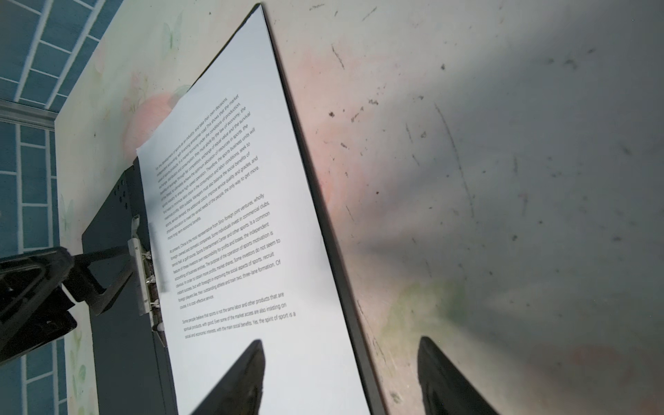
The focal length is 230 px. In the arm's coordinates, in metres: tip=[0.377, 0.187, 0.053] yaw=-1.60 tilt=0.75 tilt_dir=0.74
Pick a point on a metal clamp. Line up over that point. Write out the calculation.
Metal clamp: pixel (144, 273)
Spot straight below the gripper: (371, 319)
Gap right in the picture ≈ -0.256 m
Gap up in the picture ≈ 0.002 m
Picture right, in the arm's axes = (cos(yaw), sin(yaw)) = (cos(-1.60), sin(-1.60)) = (-0.029, -1.000)
Picture up, in the arm's axes = (-sin(yaw), cos(yaw)) = (1.000, -0.029)
Move = gap right * picture right + gap up * picture up = -0.256 * (-0.029, -1.000) + 0.002 * (1.000, -0.029) = (0.009, 0.256) m
Goal = tip + move = (0.377, 0.187) + (0.009, 0.256) = (0.386, 0.443) m
Length of the move = sqrt(0.009^2 + 0.256^2) = 0.256 m
Lined up already (within 0.02 m)? 0.256 >= 0.02, so no
